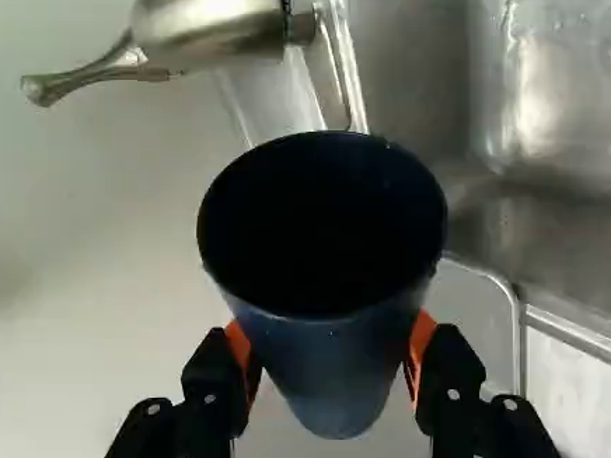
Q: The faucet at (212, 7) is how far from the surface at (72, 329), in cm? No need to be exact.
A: 44
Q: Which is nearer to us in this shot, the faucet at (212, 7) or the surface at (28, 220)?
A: faucet at (212, 7)
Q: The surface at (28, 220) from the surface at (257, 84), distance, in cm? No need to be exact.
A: 30
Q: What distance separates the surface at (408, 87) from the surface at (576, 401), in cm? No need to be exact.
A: 38
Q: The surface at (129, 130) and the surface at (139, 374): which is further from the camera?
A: surface at (139, 374)
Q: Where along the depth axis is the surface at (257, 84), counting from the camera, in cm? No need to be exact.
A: 45
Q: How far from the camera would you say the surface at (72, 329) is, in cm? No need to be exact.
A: 43
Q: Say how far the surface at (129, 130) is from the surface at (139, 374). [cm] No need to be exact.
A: 34
